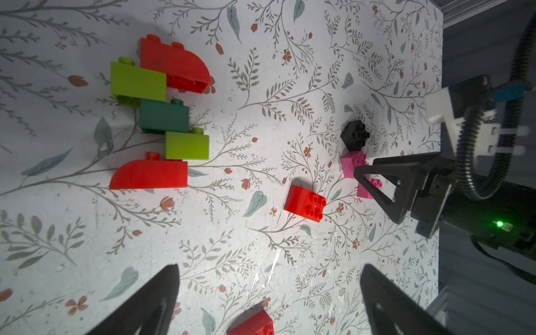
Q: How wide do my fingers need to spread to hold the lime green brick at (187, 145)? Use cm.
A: Around 1.9 cm across.
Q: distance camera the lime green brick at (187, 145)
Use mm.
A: I'd say 145 mm.
